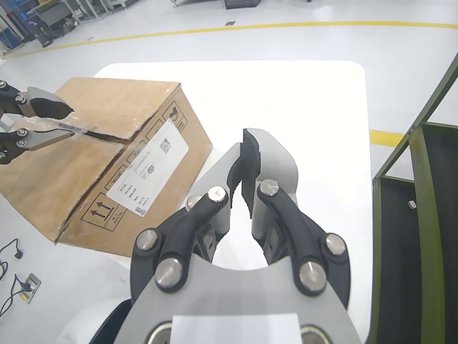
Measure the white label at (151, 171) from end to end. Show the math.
Actual size ≈ 12.9 cm
Edge pixels: (124, 206), (180, 135)
Apparent size = √((180 - 124)² + (206 - 135)²) = 90 px
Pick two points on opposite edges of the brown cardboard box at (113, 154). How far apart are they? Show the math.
Actual size ≈ 23.8 cm
Edge pixels: (49, 239), (169, 82)
Apparent size = √((169 - 49)² + (239 - 82)²) = 198 px
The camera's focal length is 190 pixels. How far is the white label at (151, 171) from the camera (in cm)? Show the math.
Distance from the camera = focal length × actual size / apparent size = 190 × 12.9 / 90 = 27.2 cm
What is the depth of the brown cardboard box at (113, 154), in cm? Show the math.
Distance from the camera = focal length × actual size / apparent size = 190 × 23.8 / 198 = 22.8 cm
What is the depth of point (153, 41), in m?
2.406
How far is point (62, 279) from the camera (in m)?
0.874
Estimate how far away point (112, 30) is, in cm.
305.8
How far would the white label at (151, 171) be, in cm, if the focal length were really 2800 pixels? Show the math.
Distance from the camera = focal length × actual size / apparent size = 2800 × 12.9 / 90 = 401.3 cm
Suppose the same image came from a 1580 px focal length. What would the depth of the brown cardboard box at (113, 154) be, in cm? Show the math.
Distance from the camera = focal length × actual size / apparent size = 1580 × 23.8 / 198 = 189.9 cm
